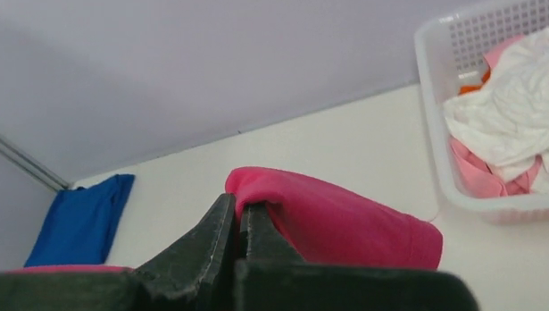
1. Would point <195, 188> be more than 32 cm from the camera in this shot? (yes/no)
yes
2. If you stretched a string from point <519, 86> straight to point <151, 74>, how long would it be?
59.5 cm
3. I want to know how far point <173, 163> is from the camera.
84.7 cm
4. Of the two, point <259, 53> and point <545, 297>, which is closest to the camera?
point <545, 297>
